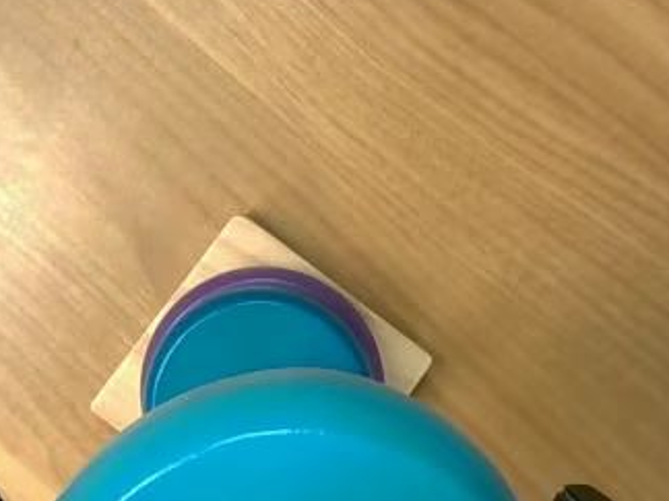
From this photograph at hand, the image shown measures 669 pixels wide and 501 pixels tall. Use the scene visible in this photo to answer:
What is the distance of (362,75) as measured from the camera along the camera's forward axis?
0.952 feet

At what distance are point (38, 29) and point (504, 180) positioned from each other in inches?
6.96

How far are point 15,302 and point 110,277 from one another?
35mm

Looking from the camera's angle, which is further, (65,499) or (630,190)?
(630,190)

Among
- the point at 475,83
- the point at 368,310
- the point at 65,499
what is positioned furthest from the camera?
the point at 475,83

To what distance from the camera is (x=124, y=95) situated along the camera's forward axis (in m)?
0.283

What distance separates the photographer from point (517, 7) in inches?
11.61

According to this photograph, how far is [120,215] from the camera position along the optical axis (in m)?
0.283

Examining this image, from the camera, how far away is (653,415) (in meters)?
0.301

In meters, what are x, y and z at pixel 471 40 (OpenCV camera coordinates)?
(0.049, -0.076, 0.294)

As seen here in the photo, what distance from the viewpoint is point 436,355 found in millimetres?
294

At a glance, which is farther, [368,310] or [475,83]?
[475,83]

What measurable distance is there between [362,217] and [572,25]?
104 mm

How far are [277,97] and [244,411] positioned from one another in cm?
21.7

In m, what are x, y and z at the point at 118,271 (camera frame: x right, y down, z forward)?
(-0.078, 0.007, 0.283)

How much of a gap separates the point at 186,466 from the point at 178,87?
0.223 meters

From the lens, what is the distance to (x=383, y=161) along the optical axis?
29.1cm

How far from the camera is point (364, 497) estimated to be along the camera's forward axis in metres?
0.083

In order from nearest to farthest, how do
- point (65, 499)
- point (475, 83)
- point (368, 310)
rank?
point (65, 499), point (368, 310), point (475, 83)

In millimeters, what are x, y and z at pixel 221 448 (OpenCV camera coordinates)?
(-11, 20, 81)

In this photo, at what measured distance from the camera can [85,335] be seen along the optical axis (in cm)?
28.2
